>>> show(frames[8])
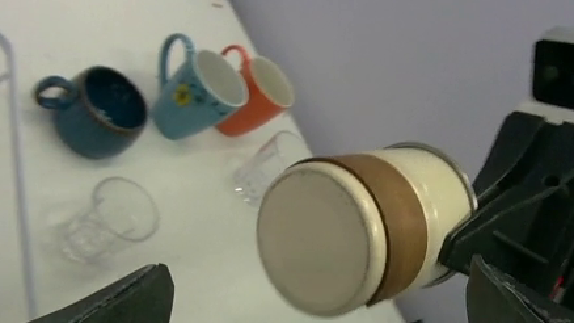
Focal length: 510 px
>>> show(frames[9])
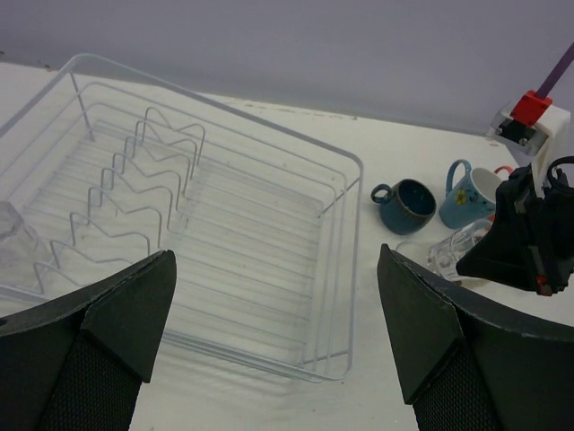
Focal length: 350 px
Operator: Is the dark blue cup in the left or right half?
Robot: right
